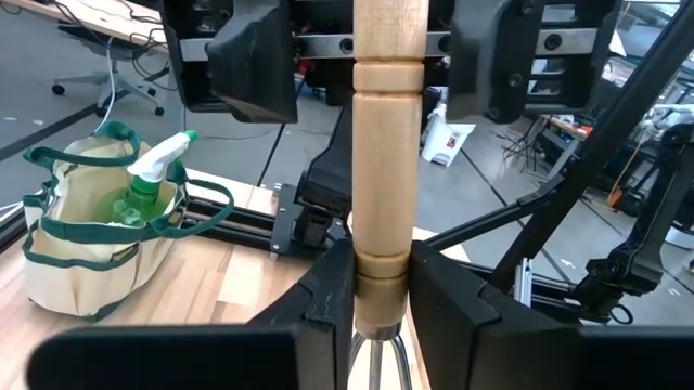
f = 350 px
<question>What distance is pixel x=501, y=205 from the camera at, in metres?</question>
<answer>It's roughly 3.520 metres from the lens.</answer>
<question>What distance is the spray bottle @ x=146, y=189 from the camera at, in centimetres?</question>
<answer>About 40.6 centimetres from the camera.</answer>
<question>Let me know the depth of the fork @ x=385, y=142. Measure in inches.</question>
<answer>Around 3.4 inches.</answer>
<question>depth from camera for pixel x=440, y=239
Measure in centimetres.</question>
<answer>Pixel x=440, y=239 sits about 58.2 centimetres away.</answer>
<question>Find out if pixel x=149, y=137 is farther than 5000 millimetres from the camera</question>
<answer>Nope</answer>
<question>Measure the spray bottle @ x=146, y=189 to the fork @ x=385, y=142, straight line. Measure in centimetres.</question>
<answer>That's roughly 40.3 centimetres.</answer>
